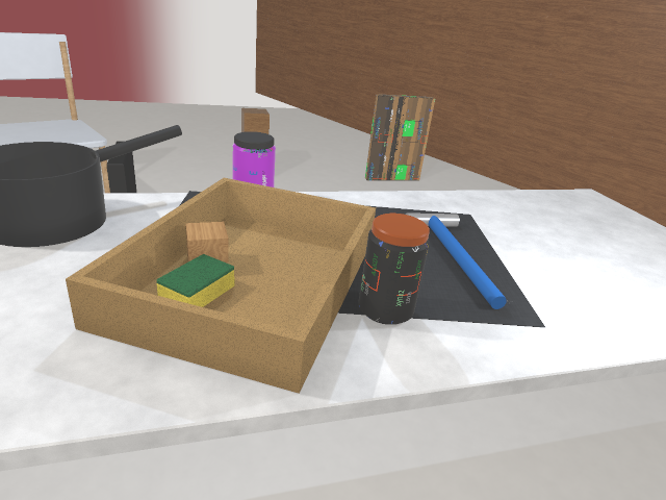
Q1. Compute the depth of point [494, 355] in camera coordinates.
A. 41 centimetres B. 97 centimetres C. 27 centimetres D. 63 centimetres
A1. D

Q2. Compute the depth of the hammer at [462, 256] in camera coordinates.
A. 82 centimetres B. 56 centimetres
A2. A

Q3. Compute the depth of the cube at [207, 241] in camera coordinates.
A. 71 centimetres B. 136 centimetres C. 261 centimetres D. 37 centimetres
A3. A

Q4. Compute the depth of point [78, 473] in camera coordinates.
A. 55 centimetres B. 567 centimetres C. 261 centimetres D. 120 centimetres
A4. D

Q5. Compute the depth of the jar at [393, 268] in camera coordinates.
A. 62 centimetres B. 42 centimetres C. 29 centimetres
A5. A

